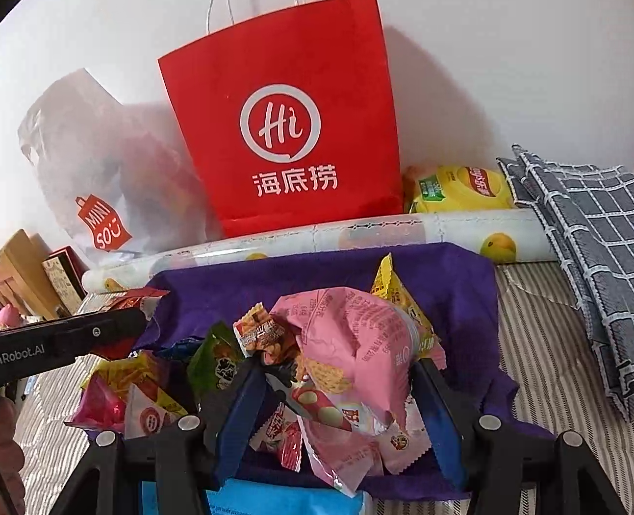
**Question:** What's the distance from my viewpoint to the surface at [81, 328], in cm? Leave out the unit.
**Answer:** 11.8

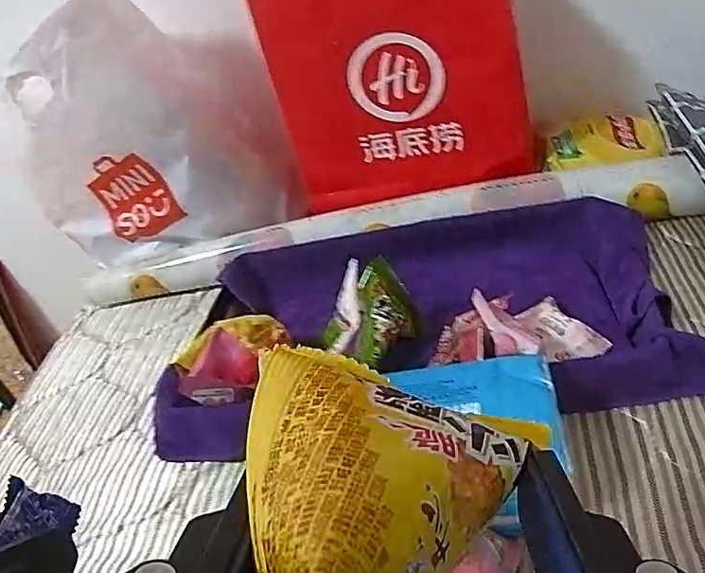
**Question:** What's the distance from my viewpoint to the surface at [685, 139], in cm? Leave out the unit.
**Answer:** 47.6

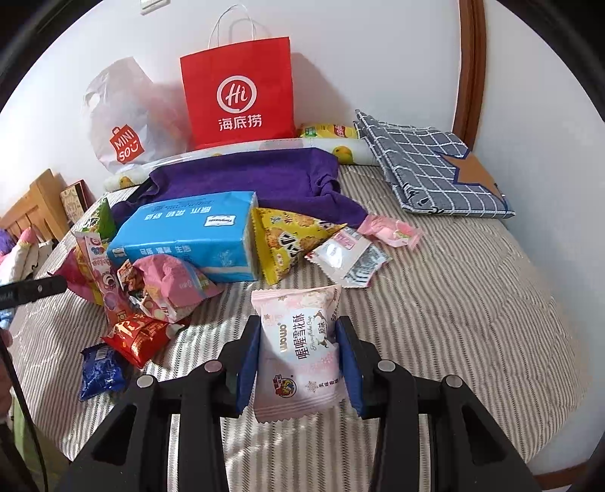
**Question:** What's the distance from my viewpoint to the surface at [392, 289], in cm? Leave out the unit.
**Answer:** 21.0

